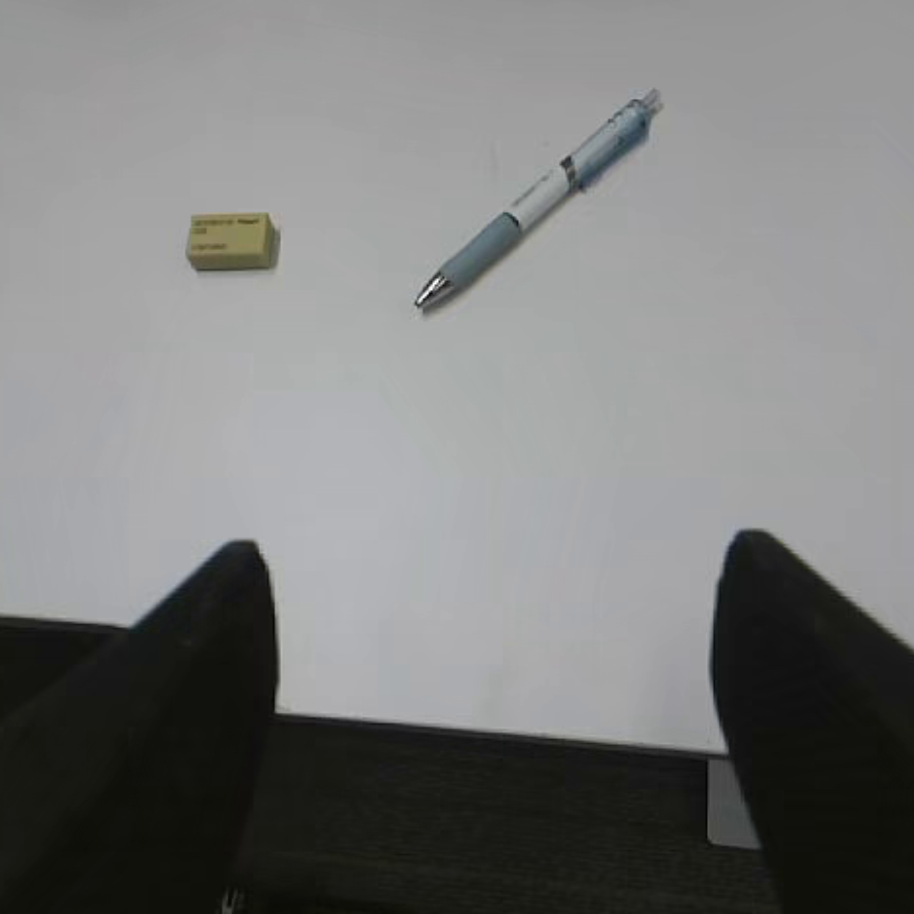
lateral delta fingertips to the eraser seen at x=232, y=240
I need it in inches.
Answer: For the eraser seen at x=232, y=240: 4.0in left.
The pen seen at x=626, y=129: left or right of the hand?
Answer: Should be right.
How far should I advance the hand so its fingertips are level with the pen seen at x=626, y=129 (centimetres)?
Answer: Around 31.6cm to go.
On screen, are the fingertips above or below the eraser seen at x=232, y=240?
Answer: The fingertips appear below the eraser seen at x=232, y=240 in the picture.
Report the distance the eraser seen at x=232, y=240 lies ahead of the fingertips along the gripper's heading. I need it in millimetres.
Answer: That'd be 283mm.
